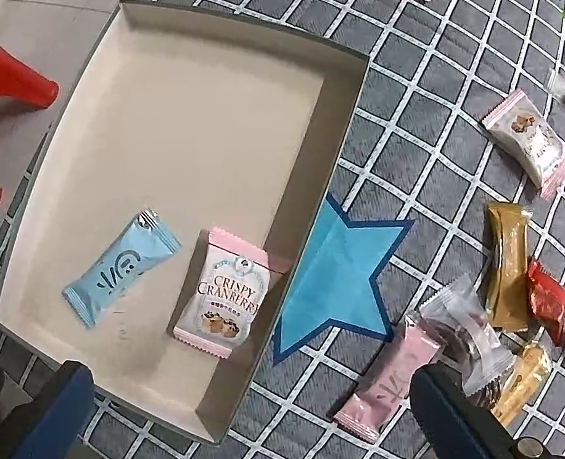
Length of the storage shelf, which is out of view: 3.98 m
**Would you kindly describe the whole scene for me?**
An open, shallow box with a beige inside rests on a dark grey cloth with a white grid pattern, and it holds two wrapped snacks. More wrapped snacks in pink, gold, red and clear wrappers lie on the cloth to the right. Two dark gripper tips show at the bottom corners of the view.

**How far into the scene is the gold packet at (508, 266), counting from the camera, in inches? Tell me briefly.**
About 9.3 inches from the camera.

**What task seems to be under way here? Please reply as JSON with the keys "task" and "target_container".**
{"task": "sorting or moving wrapped snacks", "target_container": "open shallow box"}

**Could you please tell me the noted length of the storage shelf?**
3.98 m

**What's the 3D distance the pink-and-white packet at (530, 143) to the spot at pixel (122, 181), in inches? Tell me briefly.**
Estimated: 12.0 inches.

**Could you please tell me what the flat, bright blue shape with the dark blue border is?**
It is a blue star, partly hidden by the edge of the box.

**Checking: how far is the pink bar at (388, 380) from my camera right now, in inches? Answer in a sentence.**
The pink bar at (388, 380) sits about 9.2 inches away.

